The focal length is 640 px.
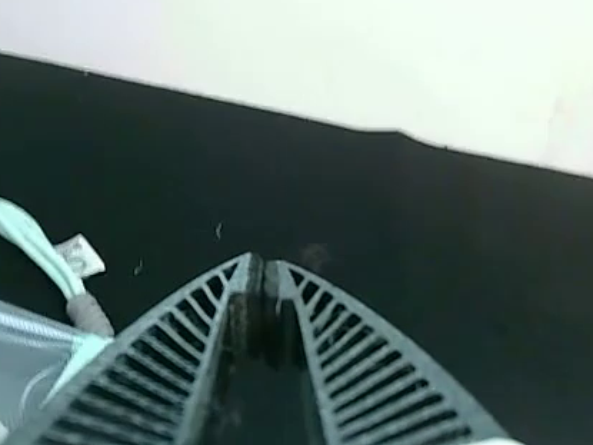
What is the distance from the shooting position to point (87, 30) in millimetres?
587

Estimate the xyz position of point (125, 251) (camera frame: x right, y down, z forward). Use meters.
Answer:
(-0.106, 0.017, 0.406)

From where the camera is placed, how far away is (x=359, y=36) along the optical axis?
58.5 cm

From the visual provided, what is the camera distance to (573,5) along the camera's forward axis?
56.1 cm

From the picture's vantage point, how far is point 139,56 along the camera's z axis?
1.969ft

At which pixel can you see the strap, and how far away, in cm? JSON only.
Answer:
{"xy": [20, 236], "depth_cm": 39.6}

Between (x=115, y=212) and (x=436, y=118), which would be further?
(x=436, y=118)

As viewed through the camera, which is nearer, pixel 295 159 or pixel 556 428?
pixel 556 428

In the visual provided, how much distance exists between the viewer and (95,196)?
43.6 cm

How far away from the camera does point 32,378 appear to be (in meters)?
0.34

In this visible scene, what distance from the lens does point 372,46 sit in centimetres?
59.0

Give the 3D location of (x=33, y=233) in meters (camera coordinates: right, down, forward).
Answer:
(-0.160, 0.007, 0.401)

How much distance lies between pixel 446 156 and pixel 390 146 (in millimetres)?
52

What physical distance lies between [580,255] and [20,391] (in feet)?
1.32

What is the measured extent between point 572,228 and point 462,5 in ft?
0.71

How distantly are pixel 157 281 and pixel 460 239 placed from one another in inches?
8.93

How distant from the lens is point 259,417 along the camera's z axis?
34.6cm
